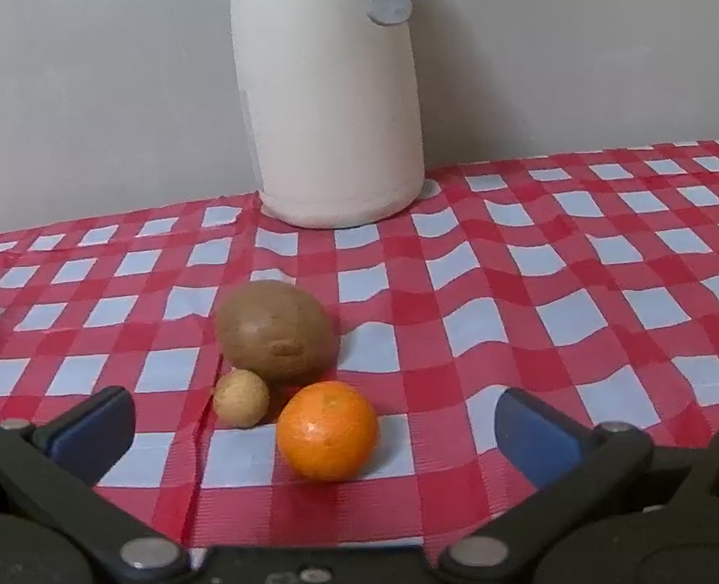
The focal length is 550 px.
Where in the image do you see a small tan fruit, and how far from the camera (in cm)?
(241, 398), 22.3 cm

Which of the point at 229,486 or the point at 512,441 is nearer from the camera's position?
the point at 512,441

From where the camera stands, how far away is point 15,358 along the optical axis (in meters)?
0.29

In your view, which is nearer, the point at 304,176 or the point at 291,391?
the point at 291,391

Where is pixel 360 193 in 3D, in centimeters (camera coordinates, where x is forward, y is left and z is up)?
(37.0, -0.1, 6.5)

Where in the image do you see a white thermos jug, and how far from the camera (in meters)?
(326, 51), 0.318 meters

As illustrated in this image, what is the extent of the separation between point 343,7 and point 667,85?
353mm

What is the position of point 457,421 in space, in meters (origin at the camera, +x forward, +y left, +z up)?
(0.221, -0.040, -0.053)

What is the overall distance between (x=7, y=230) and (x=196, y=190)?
0.739 ft

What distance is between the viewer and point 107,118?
46.1cm

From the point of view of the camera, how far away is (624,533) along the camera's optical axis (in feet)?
0.20

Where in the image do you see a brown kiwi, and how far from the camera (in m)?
(275, 331), 0.235 m

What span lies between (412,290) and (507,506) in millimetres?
149

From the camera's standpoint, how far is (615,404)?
0.21 metres

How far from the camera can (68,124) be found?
459 millimetres

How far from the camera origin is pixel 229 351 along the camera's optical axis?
24.3cm

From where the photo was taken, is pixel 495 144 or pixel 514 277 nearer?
pixel 514 277

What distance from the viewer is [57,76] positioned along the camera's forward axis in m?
0.43

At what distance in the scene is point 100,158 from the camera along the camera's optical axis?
0.48 meters

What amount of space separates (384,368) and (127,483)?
0.412 ft
